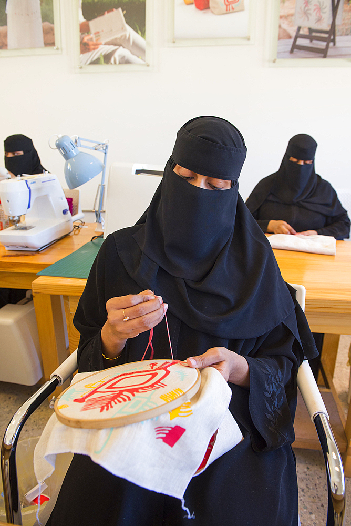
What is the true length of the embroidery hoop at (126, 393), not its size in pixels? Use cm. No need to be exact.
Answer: Probably 29 cm.
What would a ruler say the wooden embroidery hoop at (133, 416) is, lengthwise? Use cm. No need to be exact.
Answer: Approximately 28 cm.
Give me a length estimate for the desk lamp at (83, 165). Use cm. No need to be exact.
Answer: I'd put the desk lamp at (83, 165) at 43 cm.
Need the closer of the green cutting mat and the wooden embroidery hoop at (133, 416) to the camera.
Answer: Going with the wooden embroidery hoop.
